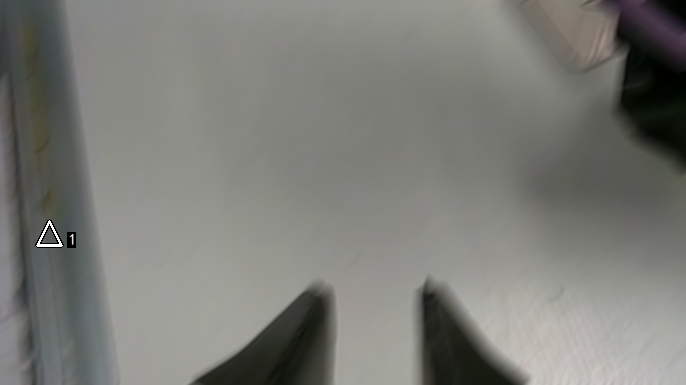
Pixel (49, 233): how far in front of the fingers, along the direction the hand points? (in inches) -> 7 inches more.
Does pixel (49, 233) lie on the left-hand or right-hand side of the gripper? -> It's left for pixel (49, 233).
